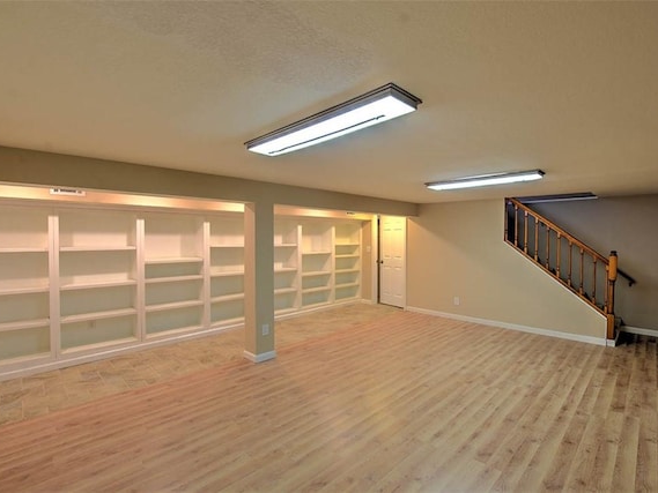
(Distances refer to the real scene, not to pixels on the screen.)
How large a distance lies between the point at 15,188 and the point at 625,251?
826 cm

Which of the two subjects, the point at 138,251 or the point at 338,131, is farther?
the point at 138,251

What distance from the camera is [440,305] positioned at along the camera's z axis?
21.4ft

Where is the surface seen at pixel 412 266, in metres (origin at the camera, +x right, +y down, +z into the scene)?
(1.73, 0.41, 6.98)

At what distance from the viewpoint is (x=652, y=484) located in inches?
82.1

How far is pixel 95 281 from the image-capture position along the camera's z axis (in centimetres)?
453

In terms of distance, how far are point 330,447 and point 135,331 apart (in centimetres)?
347

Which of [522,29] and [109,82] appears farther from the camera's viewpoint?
[109,82]

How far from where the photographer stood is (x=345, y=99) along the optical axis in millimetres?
1638

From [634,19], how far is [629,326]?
6.08 metres

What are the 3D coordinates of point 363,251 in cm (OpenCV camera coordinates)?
(83, 11, 803)

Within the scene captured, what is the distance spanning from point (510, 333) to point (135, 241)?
5737 millimetres

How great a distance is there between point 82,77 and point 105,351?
156 inches

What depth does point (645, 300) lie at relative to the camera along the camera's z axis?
5.14 m

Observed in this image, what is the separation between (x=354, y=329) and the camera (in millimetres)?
5659

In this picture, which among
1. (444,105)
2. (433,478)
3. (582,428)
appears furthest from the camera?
(582,428)

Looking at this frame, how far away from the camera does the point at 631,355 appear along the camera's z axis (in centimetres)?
432

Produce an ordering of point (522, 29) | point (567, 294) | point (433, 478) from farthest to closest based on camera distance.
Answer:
point (567, 294) → point (433, 478) → point (522, 29)

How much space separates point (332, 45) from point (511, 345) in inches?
193

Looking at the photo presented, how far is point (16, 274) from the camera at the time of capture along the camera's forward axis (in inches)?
158

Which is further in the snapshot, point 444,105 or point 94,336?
point 94,336

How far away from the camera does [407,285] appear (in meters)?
7.05

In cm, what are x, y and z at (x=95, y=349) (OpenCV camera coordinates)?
(-290, 128, 431)
